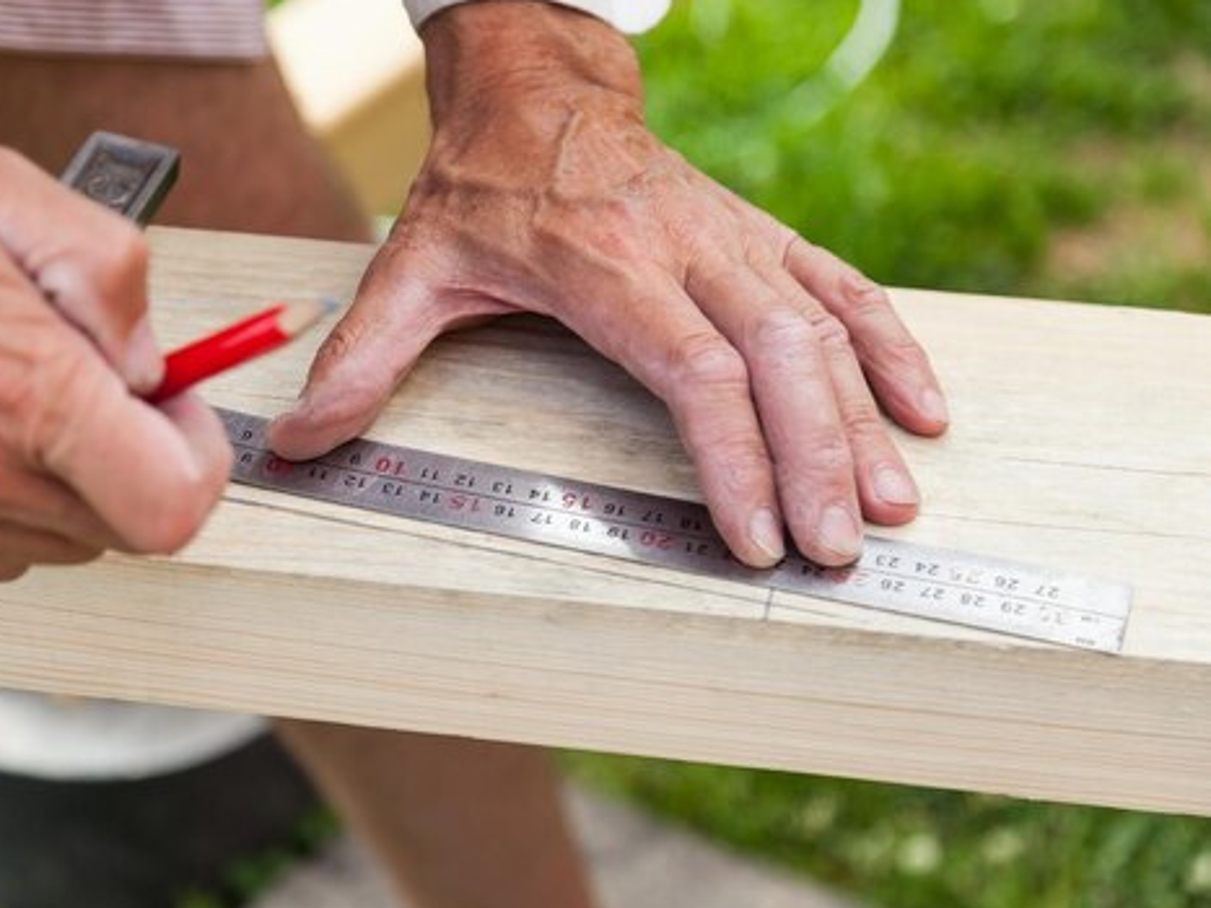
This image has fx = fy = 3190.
Query: how wide the red pencil is, in inches?
Result: 0.4in
